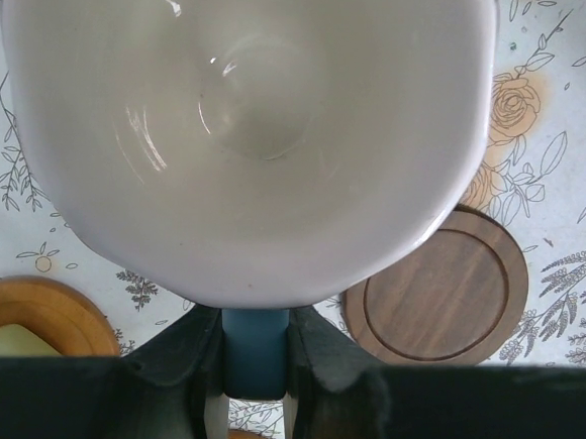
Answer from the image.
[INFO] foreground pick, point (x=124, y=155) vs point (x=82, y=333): point (x=124, y=155)
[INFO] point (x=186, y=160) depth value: 91 millimeters
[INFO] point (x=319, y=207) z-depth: 85 millimeters
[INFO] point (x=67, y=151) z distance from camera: 77 millimeters
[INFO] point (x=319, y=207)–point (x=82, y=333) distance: 180 millimeters
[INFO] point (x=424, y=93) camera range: 80 millimeters
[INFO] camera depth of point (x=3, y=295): 206 millimeters
